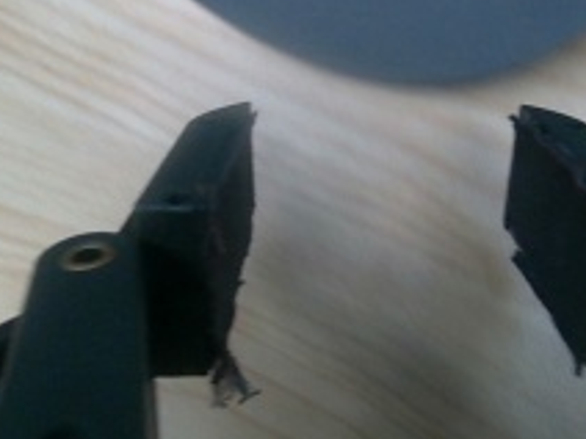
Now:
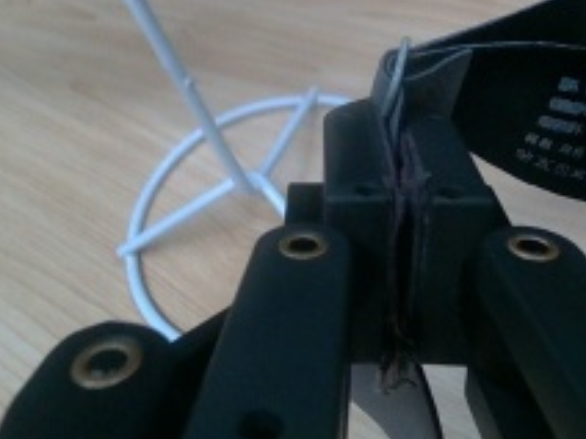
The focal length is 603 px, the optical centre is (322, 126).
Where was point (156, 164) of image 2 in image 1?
out of view
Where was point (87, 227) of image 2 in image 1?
out of view
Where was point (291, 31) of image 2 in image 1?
out of view
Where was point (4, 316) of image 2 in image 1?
out of view
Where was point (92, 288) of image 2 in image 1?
out of view
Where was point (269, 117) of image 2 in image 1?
out of view
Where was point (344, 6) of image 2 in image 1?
out of view
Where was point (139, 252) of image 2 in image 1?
out of view
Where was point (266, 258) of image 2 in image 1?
on the gripper
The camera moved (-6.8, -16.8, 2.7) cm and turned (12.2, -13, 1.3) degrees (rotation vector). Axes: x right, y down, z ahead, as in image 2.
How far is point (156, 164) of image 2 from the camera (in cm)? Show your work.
Same point in image 1: out of view, so can't triangulate
Estimated depth ~ 30.0 cm
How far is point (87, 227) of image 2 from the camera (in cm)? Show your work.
Same point in image 1: out of view, so can't triangulate
Estimated depth ~ 28.3 cm
